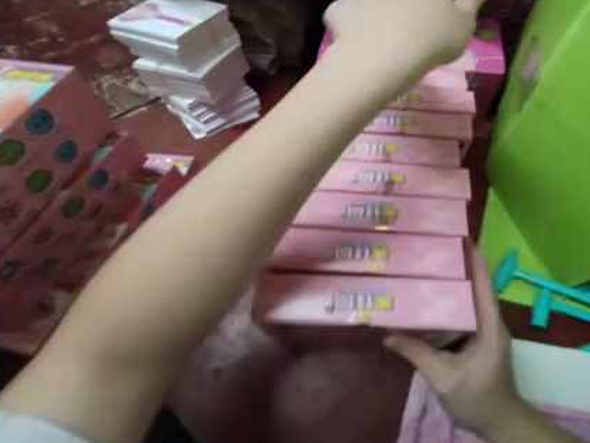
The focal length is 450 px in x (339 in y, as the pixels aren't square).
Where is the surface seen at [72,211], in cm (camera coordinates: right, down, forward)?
(-14.5, -1.2, 32.5)

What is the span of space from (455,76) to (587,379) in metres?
0.357

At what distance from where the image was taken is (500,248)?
465 millimetres

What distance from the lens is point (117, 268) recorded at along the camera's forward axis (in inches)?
8.91

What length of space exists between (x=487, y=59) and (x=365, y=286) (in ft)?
1.251

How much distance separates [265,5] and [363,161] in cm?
33.5

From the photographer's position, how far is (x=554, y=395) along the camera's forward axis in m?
0.398

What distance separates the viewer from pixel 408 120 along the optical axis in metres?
0.353

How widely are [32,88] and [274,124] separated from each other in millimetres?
161

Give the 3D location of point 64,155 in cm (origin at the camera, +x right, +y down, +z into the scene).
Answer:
(-14.5, -5.7, 30.0)

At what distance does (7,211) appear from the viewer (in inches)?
11.19

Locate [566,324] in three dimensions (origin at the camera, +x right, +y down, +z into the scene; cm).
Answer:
(25.1, 12.3, 42.7)

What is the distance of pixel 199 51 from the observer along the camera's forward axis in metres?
0.470

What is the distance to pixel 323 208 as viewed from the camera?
0.320 metres

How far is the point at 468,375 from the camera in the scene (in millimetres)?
315

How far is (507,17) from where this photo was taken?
0.493 meters
